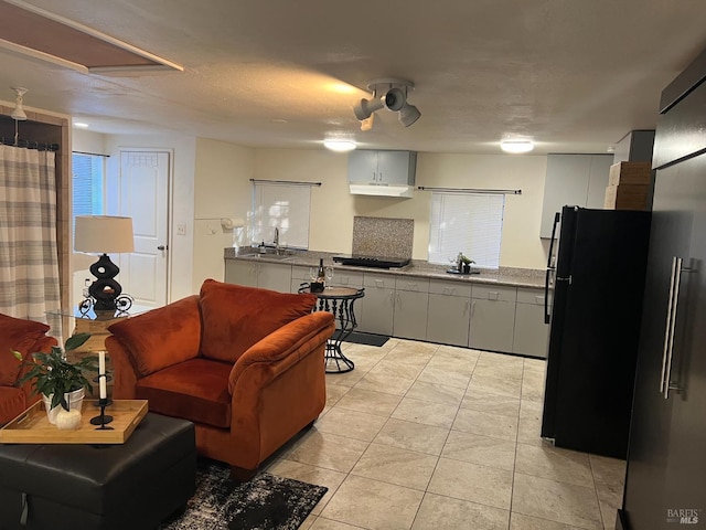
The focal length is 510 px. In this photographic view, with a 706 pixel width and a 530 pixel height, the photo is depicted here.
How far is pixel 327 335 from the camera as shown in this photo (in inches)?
133

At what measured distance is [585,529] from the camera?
2.55 m

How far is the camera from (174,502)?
2.38 m

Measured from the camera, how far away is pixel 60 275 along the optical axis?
15.6 feet

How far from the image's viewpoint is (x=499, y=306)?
5520 millimetres

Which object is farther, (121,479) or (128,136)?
(128,136)

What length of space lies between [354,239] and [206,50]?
449 cm

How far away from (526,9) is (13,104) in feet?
13.5

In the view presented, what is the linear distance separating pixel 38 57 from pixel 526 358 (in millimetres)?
4931

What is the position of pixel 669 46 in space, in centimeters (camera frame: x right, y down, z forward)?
(120, -82, 194)

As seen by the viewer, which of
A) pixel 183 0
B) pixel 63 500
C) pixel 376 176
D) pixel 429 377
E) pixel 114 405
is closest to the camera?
pixel 183 0

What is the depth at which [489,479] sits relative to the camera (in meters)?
2.97

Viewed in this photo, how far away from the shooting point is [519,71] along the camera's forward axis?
2.38 m

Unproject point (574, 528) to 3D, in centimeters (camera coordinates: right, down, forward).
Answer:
(110, 131, 255)

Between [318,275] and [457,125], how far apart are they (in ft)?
6.13

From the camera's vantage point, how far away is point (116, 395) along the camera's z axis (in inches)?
119

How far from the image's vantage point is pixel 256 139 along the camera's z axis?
5859 mm

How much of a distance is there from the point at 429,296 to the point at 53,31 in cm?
439

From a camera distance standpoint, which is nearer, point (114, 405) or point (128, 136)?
point (114, 405)

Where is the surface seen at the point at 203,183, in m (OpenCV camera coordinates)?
(-1.78, -0.96, 6.10)

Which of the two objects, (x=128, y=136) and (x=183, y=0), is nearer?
(x=183, y=0)

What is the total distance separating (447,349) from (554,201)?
1.98 m

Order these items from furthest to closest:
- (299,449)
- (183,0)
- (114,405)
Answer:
(299,449) → (114,405) → (183,0)
